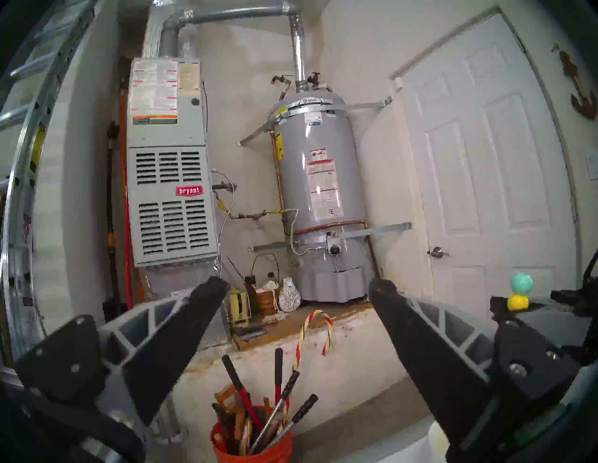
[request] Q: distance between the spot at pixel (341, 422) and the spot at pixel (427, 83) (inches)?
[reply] Estimated: 80.0 inches.
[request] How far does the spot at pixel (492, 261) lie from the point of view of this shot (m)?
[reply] About 1.024 metres from the camera.
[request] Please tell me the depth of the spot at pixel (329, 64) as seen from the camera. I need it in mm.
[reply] About 1956 millimetres.
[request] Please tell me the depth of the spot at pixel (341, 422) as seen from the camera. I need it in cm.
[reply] About 114.5 centimetres from the camera.
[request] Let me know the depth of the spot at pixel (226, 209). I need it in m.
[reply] Approximately 1.652 metres.
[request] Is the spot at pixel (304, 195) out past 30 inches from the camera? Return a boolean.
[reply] True
